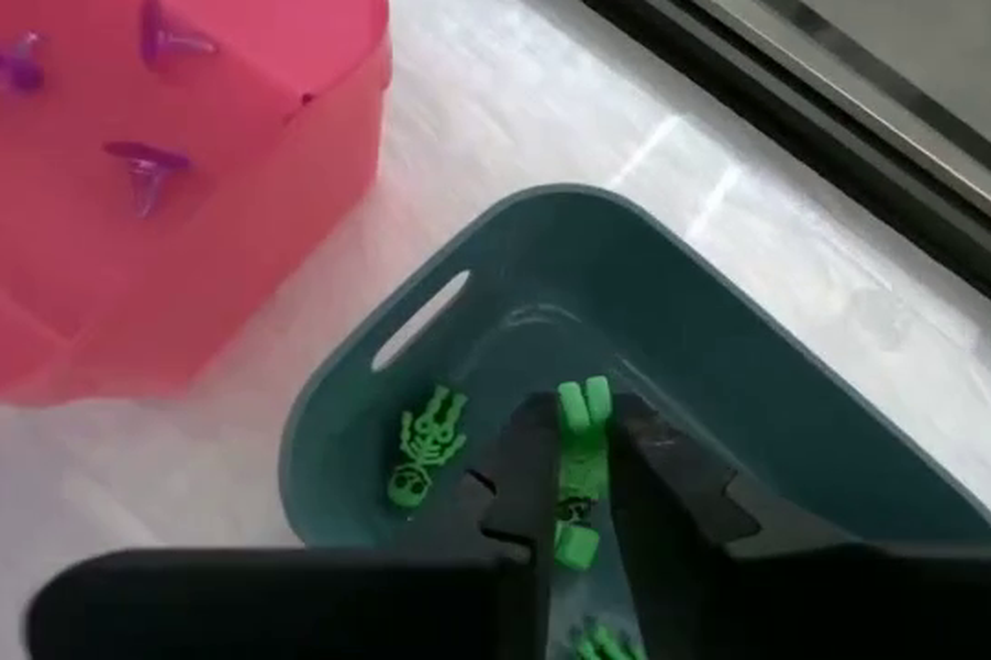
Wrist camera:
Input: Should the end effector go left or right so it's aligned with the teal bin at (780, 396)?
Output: right
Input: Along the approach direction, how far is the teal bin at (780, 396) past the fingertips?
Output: ~41 mm
